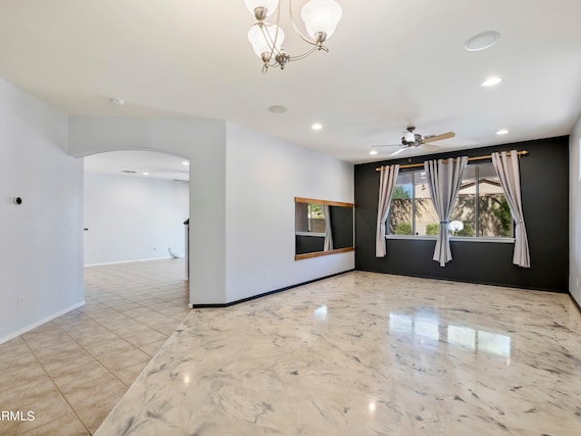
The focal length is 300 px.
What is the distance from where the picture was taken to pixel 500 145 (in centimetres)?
556

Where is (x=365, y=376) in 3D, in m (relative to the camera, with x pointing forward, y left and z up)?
(2.39, -0.59, -1.26)

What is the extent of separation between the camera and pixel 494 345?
299cm

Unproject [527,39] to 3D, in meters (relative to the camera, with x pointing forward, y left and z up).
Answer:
(2.31, -1.82, 1.37)

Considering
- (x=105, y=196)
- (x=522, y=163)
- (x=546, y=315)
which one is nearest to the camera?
(x=546, y=315)

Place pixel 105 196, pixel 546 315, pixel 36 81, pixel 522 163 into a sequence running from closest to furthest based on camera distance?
pixel 36 81 → pixel 546 315 → pixel 522 163 → pixel 105 196

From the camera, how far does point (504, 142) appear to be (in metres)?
5.44

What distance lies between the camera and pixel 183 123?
13.7 ft

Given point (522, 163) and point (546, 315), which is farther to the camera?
point (522, 163)

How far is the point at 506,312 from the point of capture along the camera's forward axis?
13.3ft

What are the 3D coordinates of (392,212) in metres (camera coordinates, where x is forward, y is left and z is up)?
(6.93, -2.36, 0.12)

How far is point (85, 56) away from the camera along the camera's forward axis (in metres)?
2.55

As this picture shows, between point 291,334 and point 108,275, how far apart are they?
18.1 feet

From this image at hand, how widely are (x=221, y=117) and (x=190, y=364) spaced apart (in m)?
3.01

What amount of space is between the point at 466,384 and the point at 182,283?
16.6 ft

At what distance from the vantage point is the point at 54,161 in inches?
150

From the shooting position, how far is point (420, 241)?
647cm

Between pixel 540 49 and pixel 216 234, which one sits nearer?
pixel 540 49

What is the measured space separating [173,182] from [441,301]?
866cm

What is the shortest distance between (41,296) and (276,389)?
126 inches

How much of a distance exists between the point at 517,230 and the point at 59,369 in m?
6.74

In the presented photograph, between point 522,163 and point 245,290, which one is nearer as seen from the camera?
point 245,290

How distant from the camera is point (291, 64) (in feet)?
8.71
